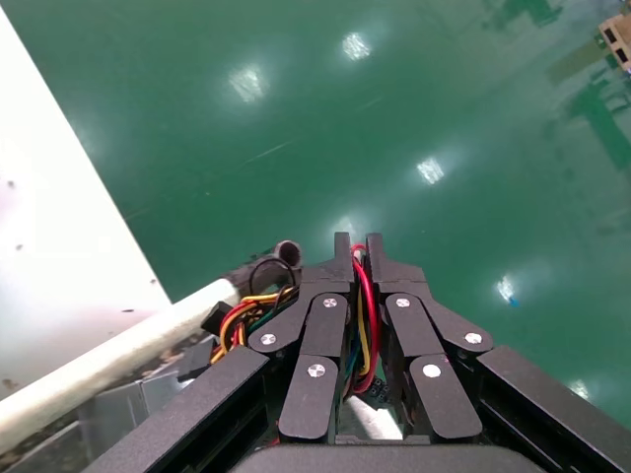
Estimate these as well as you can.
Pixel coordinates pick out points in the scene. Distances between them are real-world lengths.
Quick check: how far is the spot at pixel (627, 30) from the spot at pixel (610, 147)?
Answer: ~1.30 metres.
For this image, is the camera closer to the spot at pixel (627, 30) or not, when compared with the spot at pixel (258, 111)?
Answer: No.
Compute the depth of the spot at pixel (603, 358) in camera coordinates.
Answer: ~2.17 metres.
